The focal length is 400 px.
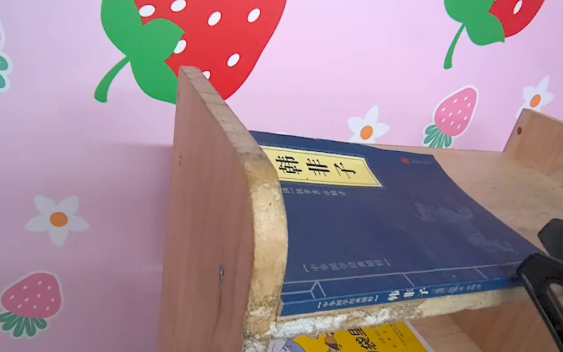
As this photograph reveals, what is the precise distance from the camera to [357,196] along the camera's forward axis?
256 mm

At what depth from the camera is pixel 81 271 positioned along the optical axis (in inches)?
19.00

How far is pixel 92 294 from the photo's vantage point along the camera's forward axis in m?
0.501

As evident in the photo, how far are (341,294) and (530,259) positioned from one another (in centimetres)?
10.6

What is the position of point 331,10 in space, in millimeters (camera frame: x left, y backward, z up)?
(-55, -456, 171)

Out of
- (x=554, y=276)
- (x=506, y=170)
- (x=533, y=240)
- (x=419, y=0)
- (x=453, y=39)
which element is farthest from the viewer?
(x=453, y=39)

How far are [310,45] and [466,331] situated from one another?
0.394m

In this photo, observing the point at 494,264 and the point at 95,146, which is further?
the point at 95,146

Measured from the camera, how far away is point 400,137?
0.558 metres

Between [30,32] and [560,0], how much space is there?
633 millimetres

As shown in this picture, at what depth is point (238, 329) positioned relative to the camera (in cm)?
17.2

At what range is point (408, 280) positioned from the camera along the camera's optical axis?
0.641 ft

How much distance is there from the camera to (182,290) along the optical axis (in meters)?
0.282

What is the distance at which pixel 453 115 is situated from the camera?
1.872 ft

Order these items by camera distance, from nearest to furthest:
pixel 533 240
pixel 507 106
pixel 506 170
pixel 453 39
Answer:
pixel 533 240, pixel 506 170, pixel 453 39, pixel 507 106

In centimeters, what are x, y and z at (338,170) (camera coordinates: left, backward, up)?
(-3.9, -28.2, 0.2)

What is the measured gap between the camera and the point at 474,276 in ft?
0.695

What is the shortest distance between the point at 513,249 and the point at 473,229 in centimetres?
2.5

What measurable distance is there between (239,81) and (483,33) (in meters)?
0.325

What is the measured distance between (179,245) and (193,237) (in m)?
0.048

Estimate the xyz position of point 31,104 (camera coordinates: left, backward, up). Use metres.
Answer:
(0.250, -0.395, 0.066)

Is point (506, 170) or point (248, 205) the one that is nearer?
point (248, 205)
